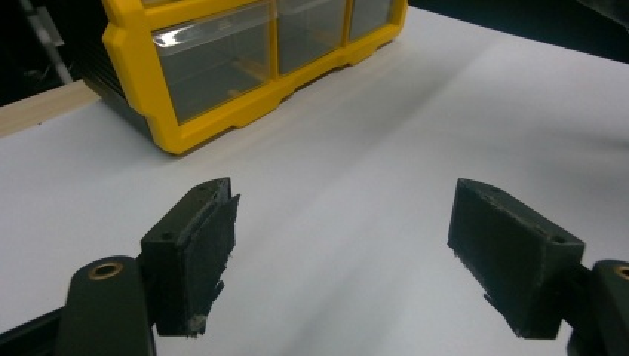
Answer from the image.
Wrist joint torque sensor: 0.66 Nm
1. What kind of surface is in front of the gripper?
A smooth white tabletop
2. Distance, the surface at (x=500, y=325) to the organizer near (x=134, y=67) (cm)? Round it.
29 cm
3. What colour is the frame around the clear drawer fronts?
The frame is yellow.
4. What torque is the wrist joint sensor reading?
The wrist joint torque sensor reads 0.66 Nm.
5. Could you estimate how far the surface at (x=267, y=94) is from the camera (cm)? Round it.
32 cm
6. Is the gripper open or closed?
It is open
